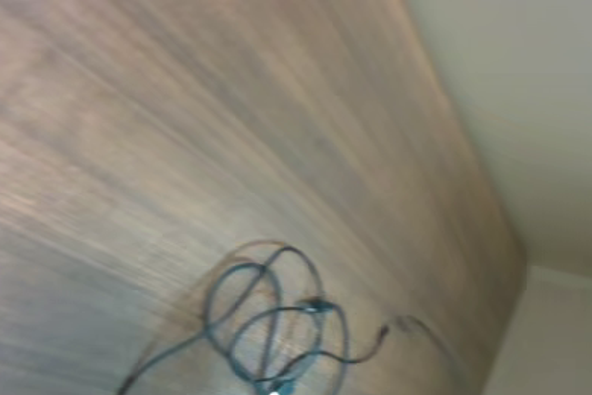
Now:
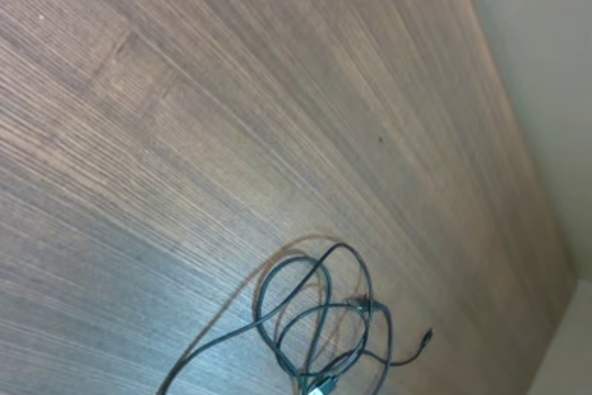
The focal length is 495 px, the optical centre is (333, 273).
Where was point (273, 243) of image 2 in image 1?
[217, 252]
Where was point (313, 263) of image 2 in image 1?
[260, 269]
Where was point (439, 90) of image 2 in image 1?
[375, 90]
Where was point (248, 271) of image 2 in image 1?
[192, 281]
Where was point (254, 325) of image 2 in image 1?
[203, 336]
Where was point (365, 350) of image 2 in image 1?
[320, 350]
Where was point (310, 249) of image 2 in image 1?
[255, 255]
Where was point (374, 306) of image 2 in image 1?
[326, 306]
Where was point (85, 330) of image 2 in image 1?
[23, 355]
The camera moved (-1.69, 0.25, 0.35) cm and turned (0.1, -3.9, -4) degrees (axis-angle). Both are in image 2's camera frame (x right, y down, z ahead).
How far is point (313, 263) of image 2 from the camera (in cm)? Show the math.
Match in image 1: (260, 269)
Lens distortion: small
Corrected for the turn = (260, 269) rotated by (-0.1, 3.9, 4) degrees = (295, 266)
Disparity in x = 295 - 313 = -18 px
Pixels from centre = 295 - 333 = -38 px
Depth = (focal length * move right - pixels from centre * move ahead) / disparity = (495 * (-1.69) - (-38) * 0.35) / (-18) = (-836.55 - (-13.3)) / (-18) = -823.25 / (-18) = 45.7 cm
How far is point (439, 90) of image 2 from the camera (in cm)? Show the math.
Match in image 1: (375, 90)
Lens distortion: small
Corrected for the turn = (375, 90) rotated by (-0.1, 3.9, 4) degrees = (422, 94)
Disparity in x = 422 - 439 = -17 px
Pixels from centre = 422 - 333 = 89 px
Depth = (focal length * move right - pixels from centre * move ahead) / disparity = (495 * (-1.69) - 89 * 0.35) / (-17) = (-836.55 - 31.15) / (-17) = -867.7 / (-17) = 51.0 cm
